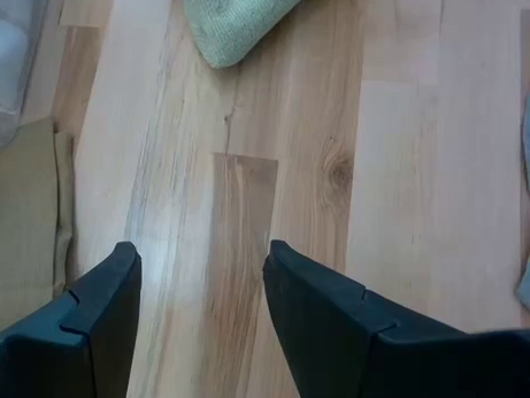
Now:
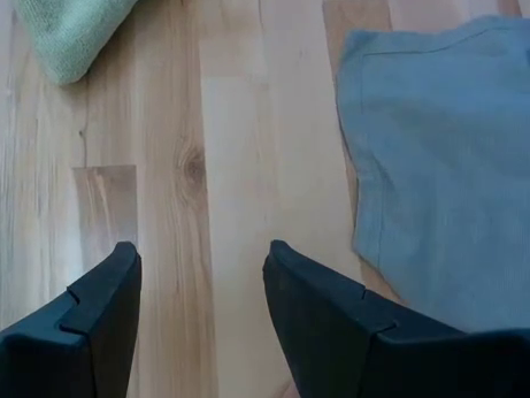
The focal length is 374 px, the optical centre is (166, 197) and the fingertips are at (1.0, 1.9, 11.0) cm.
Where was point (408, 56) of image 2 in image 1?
out of view
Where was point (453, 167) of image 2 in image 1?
out of view
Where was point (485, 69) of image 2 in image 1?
out of view
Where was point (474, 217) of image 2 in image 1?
out of view
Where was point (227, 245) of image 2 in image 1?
[363, 259]
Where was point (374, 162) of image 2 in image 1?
out of view
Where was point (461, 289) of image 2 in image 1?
out of view
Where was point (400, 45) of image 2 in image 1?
out of view
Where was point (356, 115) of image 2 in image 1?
out of view
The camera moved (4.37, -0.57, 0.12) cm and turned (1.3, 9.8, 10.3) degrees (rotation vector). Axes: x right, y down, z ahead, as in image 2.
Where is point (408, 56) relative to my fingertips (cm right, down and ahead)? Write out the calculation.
Same point in image 1: out of view, so can't triangulate
Depth by eye ≈ 23.3 cm
Right of the camera ≈ 15.3 cm
Down from the camera ≈ -8.9 cm
From the fingertips = (right, down, depth) - fingertips = (15.3, -8.9, 23.3) - (1.0, 1.9, 11.0) = (14.3, -10.8, 12.3) cm
Is that point where the fingertips would close? no
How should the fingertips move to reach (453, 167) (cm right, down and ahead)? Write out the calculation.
Same point in image 1: out of view, so can't triangulate
Depth by eye ≈ 20.6 cm
Right of the camera ≈ 16.1 cm
Down from the camera ≈ -1.7 cm
From the fingertips = (right, down, depth) - fingertips = (16.1, -1.7, 20.6) - (1.0, 1.9, 11.0) = (15.1, -3.6, 9.6) cm
Is that point where the fingertips would close? no
